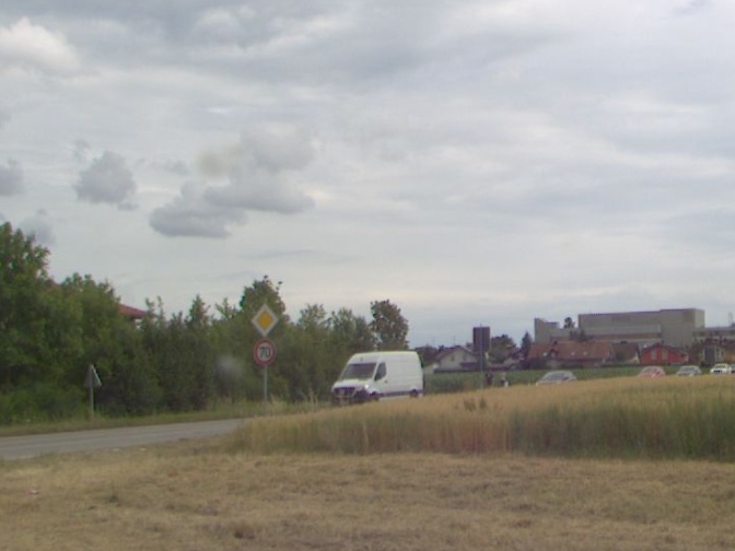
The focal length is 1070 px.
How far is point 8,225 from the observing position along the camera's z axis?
47416mm

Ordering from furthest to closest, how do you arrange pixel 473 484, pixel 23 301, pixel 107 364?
pixel 107 364 → pixel 23 301 → pixel 473 484

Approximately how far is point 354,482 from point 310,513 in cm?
289

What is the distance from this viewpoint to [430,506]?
1280 cm

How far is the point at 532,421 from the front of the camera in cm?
1923

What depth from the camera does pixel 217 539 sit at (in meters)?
10.7

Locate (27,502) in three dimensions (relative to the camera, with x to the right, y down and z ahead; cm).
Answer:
(-409, 267, 1335)

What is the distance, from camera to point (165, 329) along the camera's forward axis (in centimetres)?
5542

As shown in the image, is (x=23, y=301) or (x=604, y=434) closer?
(x=604, y=434)

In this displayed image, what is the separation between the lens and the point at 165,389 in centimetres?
5248

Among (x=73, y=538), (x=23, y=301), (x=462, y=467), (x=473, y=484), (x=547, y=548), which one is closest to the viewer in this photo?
(x=547, y=548)

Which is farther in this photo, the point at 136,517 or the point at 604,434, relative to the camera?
the point at 604,434

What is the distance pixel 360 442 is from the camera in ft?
66.4

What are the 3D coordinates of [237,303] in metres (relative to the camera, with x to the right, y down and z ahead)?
(-7.94, 1.74, 68.15)

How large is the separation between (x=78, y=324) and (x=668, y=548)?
154ft

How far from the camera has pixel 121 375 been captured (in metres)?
50.3

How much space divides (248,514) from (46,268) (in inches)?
1456

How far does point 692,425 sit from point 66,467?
34.5 ft

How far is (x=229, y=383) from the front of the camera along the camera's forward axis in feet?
187

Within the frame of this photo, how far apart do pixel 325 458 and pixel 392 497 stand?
495cm

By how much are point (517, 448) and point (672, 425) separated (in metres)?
2.72

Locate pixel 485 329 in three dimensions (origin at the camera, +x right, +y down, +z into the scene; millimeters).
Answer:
(7675, 3345, 69216)

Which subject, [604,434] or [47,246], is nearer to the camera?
[604,434]
